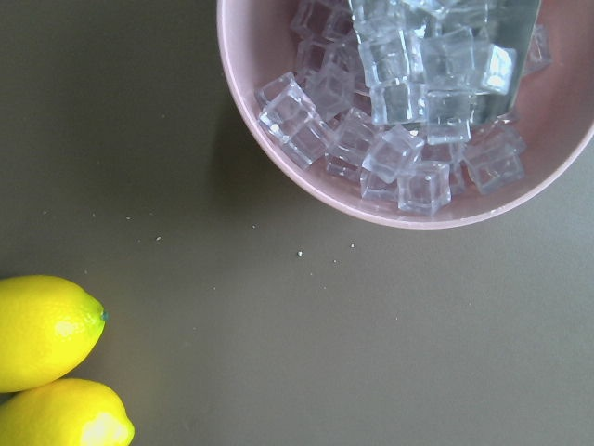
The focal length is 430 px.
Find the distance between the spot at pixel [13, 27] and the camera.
28.6 centimetres
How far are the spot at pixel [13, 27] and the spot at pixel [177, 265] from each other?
19.3 centimetres
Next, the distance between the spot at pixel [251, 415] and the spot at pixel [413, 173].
20.6 centimetres
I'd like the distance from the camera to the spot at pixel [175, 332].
30.2 centimetres
